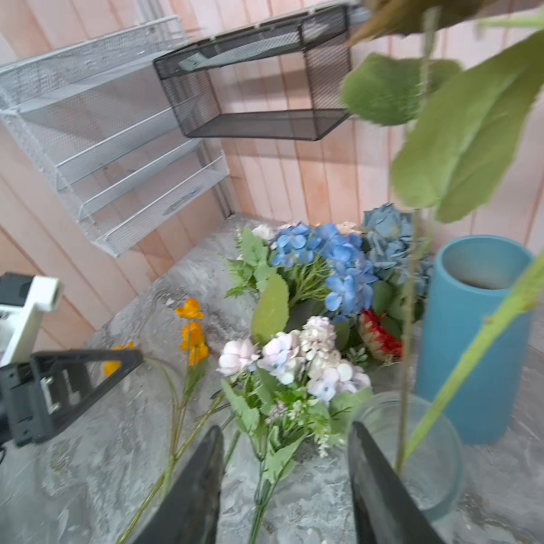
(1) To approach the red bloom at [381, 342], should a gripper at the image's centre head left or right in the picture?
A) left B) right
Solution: B) right
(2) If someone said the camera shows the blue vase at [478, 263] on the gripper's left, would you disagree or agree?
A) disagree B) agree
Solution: A) disagree
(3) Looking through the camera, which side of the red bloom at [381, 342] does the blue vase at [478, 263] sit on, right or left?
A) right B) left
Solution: A) right
